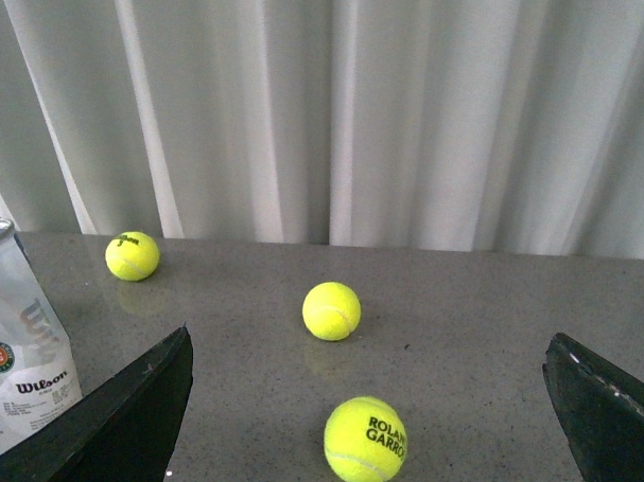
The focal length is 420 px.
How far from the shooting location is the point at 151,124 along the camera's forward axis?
1.984ft

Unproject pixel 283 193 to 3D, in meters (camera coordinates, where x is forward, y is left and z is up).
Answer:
(0.657, 0.059, 0.074)

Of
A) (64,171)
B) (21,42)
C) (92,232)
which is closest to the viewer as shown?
(21,42)

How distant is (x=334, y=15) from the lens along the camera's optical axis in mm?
536

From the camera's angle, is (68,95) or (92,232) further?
(92,232)

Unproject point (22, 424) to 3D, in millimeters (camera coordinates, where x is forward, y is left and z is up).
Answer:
(328, 234, -144)

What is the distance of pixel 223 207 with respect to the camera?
713 millimetres

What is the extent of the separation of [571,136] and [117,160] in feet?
2.25

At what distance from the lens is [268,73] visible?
0.56 meters

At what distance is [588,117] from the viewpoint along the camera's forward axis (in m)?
0.56

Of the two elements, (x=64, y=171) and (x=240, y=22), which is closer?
(x=240, y=22)

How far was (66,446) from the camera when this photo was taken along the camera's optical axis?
63 millimetres

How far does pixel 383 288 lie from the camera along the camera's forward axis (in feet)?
1.95

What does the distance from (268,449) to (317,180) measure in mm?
414

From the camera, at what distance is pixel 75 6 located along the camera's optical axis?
0.56 m

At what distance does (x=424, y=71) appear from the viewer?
1.854ft

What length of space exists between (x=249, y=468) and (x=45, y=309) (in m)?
0.21

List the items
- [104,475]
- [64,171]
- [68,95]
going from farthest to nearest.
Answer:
[64,171], [68,95], [104,475]

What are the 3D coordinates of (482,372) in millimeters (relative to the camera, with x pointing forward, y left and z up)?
(455, -175, -144)

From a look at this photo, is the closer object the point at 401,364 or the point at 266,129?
the point at 401,364

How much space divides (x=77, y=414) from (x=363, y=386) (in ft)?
1.31

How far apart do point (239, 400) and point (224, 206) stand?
0.37m

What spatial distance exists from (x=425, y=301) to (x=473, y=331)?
0.08 m
